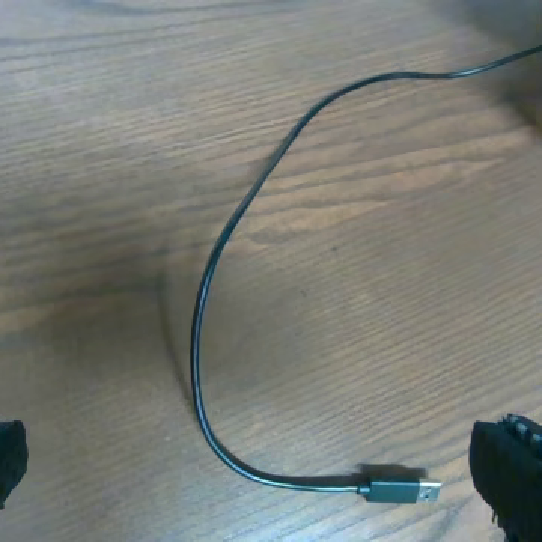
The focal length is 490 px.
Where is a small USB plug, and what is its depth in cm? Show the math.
Position in the image: (386, 490)
Edges: (360, 490), (438, 490)
Apparent size = 438 - 360 = 78 px
Actual size ~ 4.4 cm
Distance = focal length * actual size / apparent size = 490 * 4.4 / 78 = 27.6 cm
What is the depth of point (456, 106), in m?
0.387
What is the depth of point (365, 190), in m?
0.343
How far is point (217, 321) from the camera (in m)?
0.292
